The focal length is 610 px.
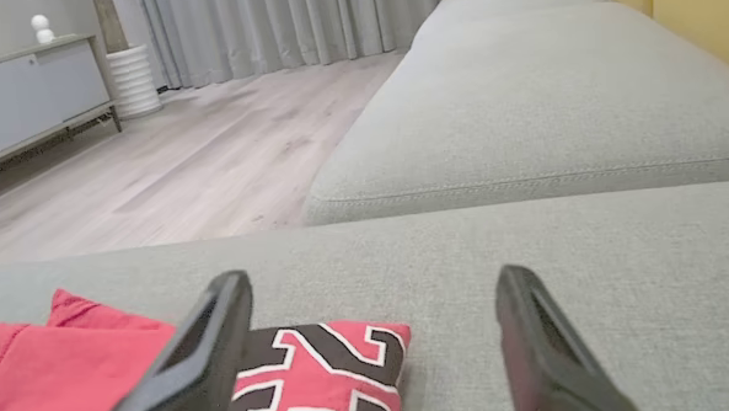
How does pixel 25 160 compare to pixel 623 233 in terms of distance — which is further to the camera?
pixel 25 160

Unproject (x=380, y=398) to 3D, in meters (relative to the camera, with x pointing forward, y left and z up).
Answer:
(0.234, -0.006, -0.076)

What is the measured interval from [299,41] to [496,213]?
3.608 metres

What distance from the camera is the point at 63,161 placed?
276.0 centimetres

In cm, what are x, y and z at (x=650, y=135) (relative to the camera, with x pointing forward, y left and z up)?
(60.4, -28.5, 6.9)

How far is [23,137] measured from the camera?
251.1 centimetres

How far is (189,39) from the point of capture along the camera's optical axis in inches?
157.92

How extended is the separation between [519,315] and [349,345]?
170mm

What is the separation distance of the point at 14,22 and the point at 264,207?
6.939ft

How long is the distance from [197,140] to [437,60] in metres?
1.699

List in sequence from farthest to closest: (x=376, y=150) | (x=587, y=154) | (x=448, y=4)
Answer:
(x=448, y=4), (x=376, y=150), (x=587, y=154)

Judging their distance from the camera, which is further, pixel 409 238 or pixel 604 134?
pixel 604 134

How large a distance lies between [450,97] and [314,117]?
1763 millimetres

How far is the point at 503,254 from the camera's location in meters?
0.370

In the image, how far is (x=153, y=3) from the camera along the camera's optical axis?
3.960 metres

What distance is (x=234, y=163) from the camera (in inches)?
84.22

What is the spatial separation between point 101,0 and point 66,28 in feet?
0.789

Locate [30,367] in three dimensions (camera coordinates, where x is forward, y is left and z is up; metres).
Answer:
(0.280, 0.158, -0.076)

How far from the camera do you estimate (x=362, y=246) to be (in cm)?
42.8

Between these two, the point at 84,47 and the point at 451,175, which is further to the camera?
the point at 84,47

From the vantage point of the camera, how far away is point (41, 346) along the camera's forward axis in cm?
28.9

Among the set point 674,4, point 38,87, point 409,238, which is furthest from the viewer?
point 38,87

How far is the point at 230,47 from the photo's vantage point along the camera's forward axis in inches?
156.73
